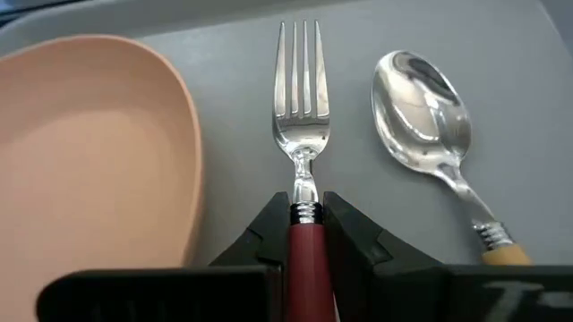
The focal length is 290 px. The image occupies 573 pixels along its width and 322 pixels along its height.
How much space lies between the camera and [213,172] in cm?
19.1

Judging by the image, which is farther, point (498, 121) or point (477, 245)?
point (498, 121)

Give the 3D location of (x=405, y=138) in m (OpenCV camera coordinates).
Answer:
(0.062, -0.012, 0.151)

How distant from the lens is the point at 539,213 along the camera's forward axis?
0.14 metres

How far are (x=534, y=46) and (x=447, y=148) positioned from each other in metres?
0.11

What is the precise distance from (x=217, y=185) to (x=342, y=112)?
94 mm

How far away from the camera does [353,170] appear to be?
0.17 metres

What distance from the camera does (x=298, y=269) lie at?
0.08 m

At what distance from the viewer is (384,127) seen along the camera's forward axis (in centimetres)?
15.8

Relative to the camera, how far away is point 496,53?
19.0 cm

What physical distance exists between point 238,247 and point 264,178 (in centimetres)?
11.5

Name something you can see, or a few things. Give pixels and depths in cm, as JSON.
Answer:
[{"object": "fork", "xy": [302, 115], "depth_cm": 11.7}, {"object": "tray", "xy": [501, 97], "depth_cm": 17.4}]

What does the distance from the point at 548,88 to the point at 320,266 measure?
7.30 inches

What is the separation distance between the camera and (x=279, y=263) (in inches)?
2.34

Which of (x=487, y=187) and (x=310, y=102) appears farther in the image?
(x=487, y=187)

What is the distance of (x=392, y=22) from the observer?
0.22 m

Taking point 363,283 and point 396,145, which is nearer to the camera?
point 363,283

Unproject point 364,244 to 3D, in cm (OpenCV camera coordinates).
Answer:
(1.9, 2.0, 6.9)
